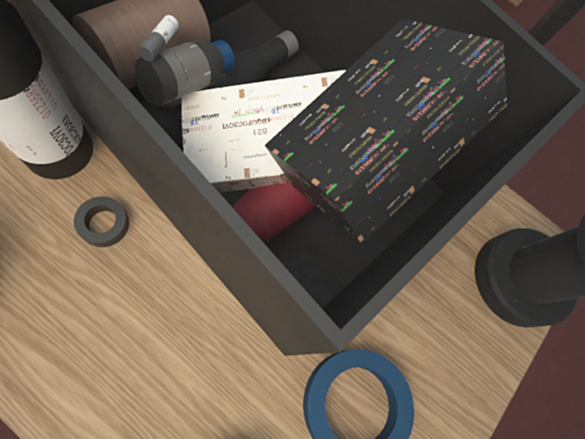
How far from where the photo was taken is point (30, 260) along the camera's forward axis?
432 millimetres

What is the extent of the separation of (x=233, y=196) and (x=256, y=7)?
0.962 ft

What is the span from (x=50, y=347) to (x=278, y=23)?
0.493 meters

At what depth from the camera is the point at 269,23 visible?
0.582m

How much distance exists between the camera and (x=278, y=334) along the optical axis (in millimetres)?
382

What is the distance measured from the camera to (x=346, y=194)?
0.286 meters

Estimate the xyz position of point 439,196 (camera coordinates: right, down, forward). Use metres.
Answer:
(0.190, -0.030, 0.536)

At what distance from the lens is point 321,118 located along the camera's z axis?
0.336 meters

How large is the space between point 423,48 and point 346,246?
23.8 centimetres

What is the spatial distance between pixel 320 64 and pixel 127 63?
0.898ft

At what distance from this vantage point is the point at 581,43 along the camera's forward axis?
200.8cm

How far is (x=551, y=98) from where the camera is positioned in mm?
359

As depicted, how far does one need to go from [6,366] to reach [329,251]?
1.153 ft

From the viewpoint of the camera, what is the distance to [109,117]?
340 millimetres

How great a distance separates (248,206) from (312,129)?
0.110 meters

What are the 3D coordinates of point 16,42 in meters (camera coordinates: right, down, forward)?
(-0.206, -0.132, 0.303)

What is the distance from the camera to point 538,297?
45.9cm

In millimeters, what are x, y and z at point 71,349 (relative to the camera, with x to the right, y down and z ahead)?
(-223, 131, 411)
